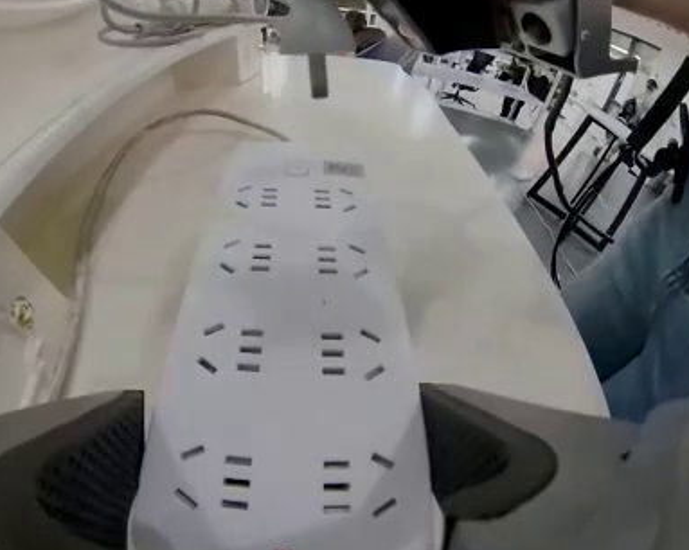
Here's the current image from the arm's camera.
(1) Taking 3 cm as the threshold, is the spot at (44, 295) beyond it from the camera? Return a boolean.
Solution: true
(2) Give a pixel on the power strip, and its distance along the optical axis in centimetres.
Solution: (290, 387), 9.0 cm
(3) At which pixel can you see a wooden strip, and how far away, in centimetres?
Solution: I'd need a view that shows the wooden strip, and this one doesn't.
